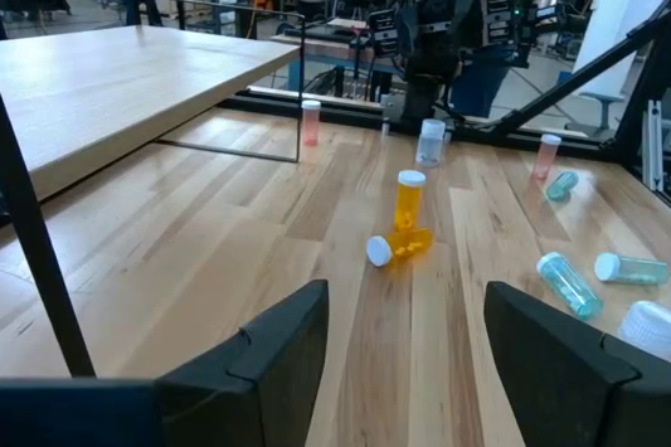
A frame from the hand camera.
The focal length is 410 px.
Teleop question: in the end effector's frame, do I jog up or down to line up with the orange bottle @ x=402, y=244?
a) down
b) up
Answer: a)
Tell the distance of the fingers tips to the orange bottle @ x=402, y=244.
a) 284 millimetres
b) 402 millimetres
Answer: a)
